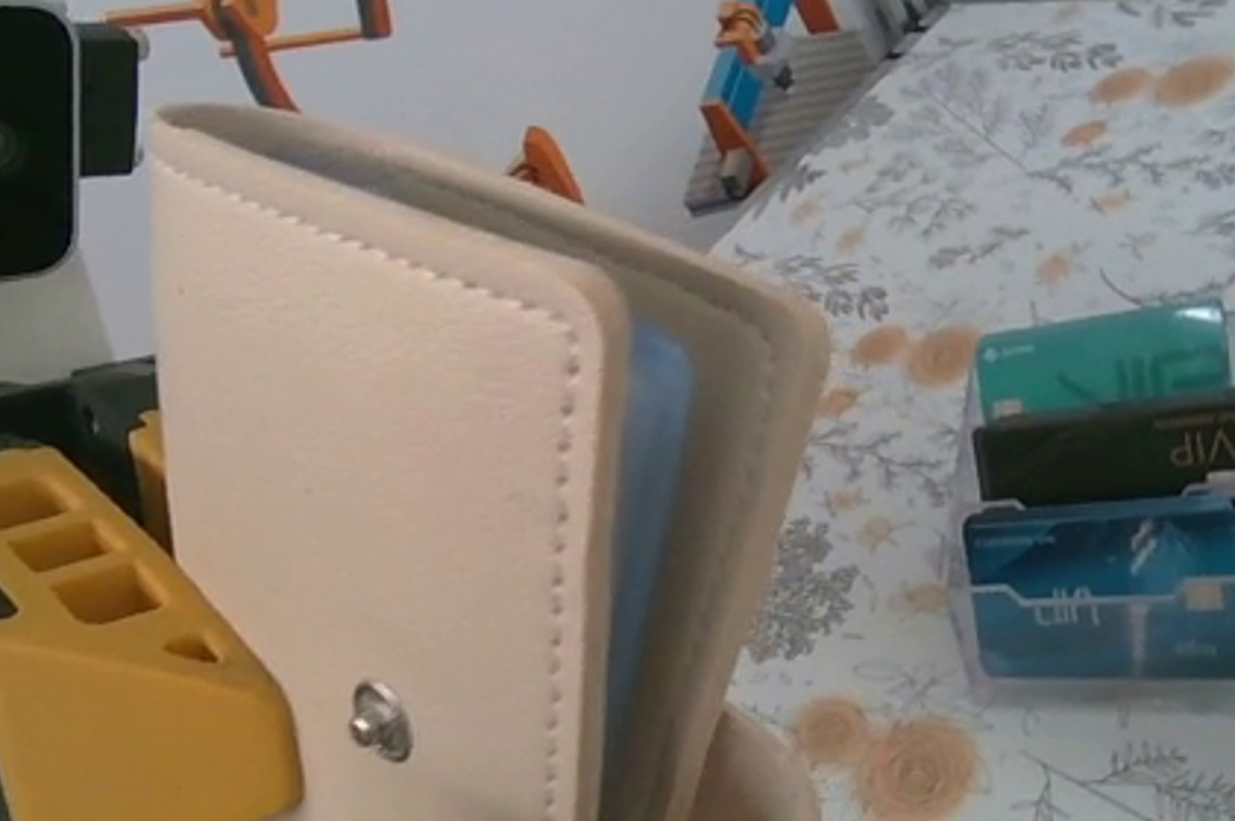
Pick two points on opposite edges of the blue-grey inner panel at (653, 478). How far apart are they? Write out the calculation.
True size ~ 3.2 cm
Endpoints: (636, 686), (665, 332)
Apparent size = sqrt((665 - 636)**2 + (686 - 332)**2) = 355 px
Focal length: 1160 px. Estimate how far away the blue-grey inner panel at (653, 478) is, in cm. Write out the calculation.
Distance = focal length * true size / apparent size = 1160 * 3.2 / 355 = 10.5 cm
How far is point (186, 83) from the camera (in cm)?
63.1
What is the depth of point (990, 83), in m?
0.693
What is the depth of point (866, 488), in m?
0.524
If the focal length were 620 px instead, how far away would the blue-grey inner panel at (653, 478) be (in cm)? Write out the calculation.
Distance = focal length * true size / apparent size = 620 * 3.2 / 355 = 5.6 cm
